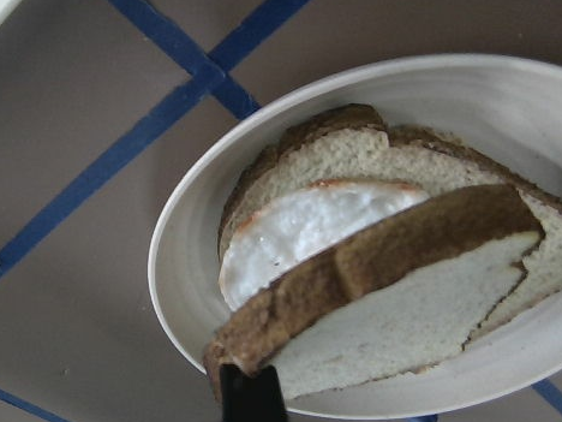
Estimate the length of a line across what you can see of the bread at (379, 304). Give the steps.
True span ≈ 9.6 cm
Edge pixels: (211, 377), (543, 233)
Span in the image = √((543 − 211)² + (377 − 233)²) = 362 px
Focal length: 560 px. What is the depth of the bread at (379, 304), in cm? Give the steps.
Distance = focal length × true span ÷ span in the image = 560 × 9.6 ÷ 362 = 14.9 cm
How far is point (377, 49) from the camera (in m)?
0.183
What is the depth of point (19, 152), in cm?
21.8
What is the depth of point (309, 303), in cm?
14.6
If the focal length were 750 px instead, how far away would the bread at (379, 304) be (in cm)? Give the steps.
Distance = focal length × true span ÷ span in the image = 750 × 9.6 ÷ 362 = 19.9 cm
